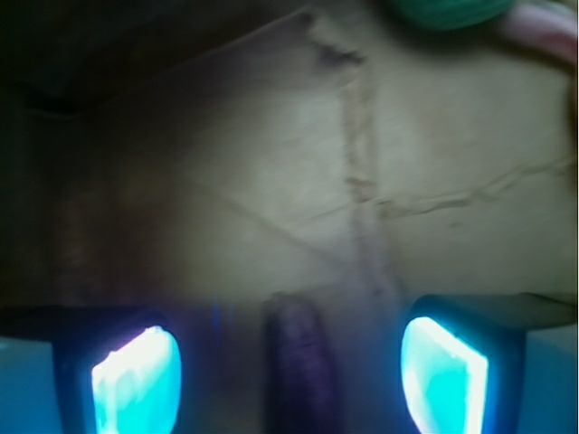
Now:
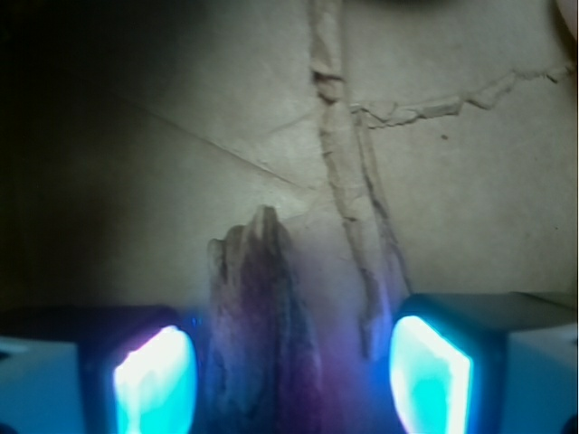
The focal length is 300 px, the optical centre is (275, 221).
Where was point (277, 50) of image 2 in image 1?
[320, 152]
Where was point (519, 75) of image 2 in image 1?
[525, 169]
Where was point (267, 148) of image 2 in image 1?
[311, 230]
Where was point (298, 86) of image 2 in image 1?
[336, 181]
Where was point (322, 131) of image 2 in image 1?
[356, 221]
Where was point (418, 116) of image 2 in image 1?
[433, 207]
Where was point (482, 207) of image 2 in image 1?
[484, 282]
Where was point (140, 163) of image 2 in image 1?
[213, 235]
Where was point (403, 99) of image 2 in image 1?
[421, 192]
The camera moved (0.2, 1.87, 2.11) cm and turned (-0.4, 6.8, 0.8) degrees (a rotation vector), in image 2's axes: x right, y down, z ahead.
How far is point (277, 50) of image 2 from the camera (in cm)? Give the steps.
Same point in image 1: (320, 152)
Lens distortion: small
Without the rotation = (320, 152) rotated by (0.4, -6.8, -0.8) degrees = (283, 150)
Parallax in y = 150 - 50 = 100 px
Pixels from centre = 150 - 221 = -71 px
Depth = (focal length * move down - pixels from centre * move ahead) / parallax = (300 * 1.87 - (-71) * 2.11) / 100 = (561 - (-149.81)) / 100 = 710.81 / 100 = 7.1 cm
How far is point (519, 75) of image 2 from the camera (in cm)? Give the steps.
Same point in image 1: (525, 169)
Lens distortion: too large to triangulate
Estimated depth ~ 6.4 cm
